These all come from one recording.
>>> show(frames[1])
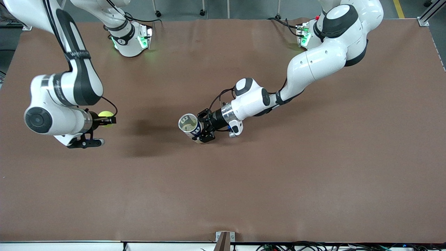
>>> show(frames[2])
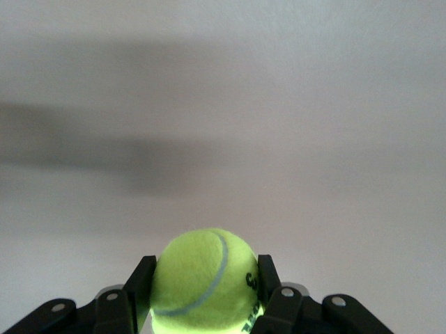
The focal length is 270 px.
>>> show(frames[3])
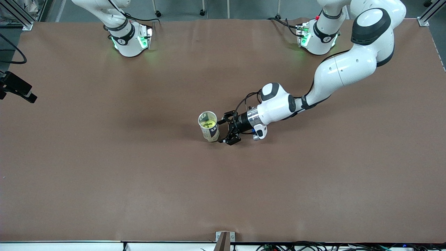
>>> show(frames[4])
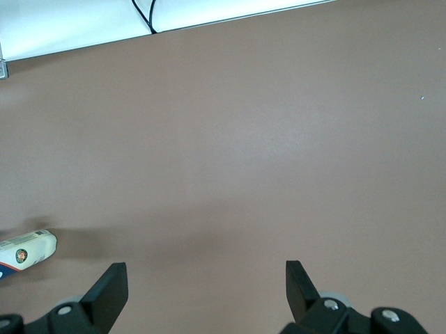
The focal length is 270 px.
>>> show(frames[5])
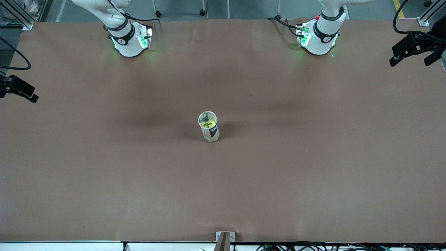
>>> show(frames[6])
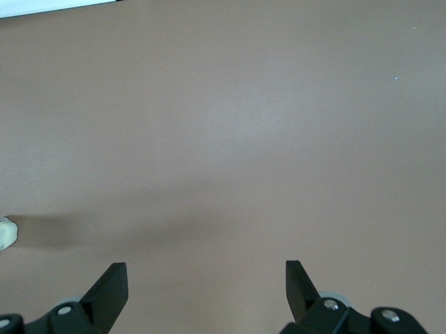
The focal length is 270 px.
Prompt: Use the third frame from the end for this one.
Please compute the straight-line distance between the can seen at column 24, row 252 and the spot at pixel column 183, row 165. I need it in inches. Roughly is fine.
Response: 15 inches.

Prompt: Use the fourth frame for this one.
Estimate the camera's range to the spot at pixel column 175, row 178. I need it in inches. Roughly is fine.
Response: 26 inches.

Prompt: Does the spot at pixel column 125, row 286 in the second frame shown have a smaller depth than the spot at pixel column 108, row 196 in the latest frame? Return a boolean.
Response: True

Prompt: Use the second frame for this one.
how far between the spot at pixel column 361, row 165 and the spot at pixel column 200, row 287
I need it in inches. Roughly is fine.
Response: 12 inches.

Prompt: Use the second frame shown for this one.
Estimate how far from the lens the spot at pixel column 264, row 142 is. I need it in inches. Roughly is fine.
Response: 13 inches.

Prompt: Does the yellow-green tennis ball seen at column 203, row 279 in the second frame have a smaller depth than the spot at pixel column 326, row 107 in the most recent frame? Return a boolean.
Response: True

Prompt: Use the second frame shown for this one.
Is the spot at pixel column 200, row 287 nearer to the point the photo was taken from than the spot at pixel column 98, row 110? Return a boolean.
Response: True

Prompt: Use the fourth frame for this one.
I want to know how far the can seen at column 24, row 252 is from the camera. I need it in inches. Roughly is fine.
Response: 22 inches.

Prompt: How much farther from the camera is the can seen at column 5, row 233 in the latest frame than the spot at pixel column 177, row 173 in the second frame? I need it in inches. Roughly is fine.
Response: 9 inches.

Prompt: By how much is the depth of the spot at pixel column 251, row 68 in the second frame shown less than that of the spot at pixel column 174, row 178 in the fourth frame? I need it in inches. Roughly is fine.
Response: 15 inches.

